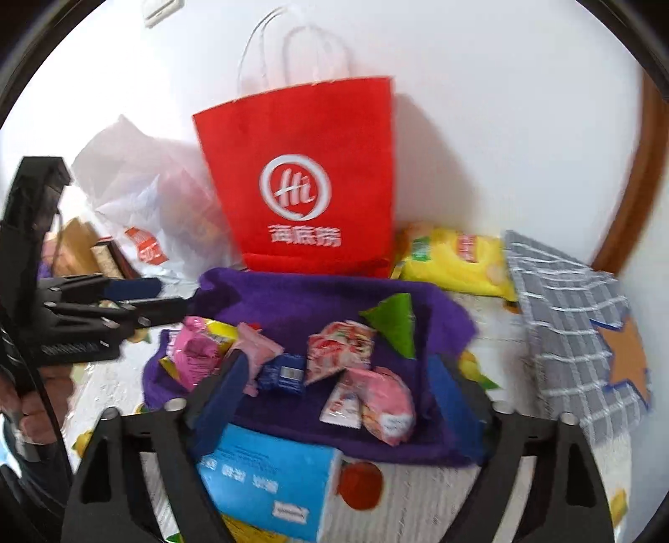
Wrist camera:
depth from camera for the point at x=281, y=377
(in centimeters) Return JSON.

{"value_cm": 25.7}

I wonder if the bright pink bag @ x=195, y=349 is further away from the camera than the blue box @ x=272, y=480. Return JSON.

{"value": true}

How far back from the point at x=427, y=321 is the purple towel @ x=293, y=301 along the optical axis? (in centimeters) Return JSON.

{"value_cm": 6.5}

